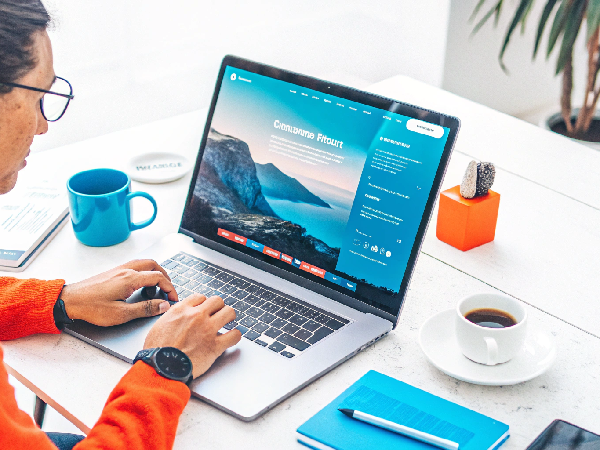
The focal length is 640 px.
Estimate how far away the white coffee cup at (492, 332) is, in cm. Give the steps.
Edge pixels: (491, 293), (491, 365)
Physical span ≈ 9.1 cm
Span in pixels = 365 − 293 = 72 px
Distance = focal length × physical span ÷ span in pixels = 640 × 9.1 ÷ 72 = 80.9 cm
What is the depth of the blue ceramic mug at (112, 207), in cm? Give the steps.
Edge pixels: (69, 207), (157, 207)
Physical span ≈ 15.4 cm
Span in pixels = 157 − 69 = 88 px
Distance = focal length × physical span ÷ span in pixels = 640 × 15.4 ÷ 88 = 112.0 cm
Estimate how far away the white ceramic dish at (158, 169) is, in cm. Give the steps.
Edge pixels: (126, 167), (190, 167)
Physical span ≈ 13.9 cm
Span in pixels = 190 − 126 = 64 px
Distance = focal length × physical span ÷ span in pixels = 640 × 13.9 ÷ 64 = 139.0 cm
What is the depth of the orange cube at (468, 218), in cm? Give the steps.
Edge pixels: (458, 185), (459, 249)
Physical span ≈ 11.0 cm
Span in pixels = √((459 − 458)² + (249 − 185)²) = 64 px
Distance = focal length × physical span ÷ span in pixels = 640 × 11.0 ÷ 64 = 110.0 cm
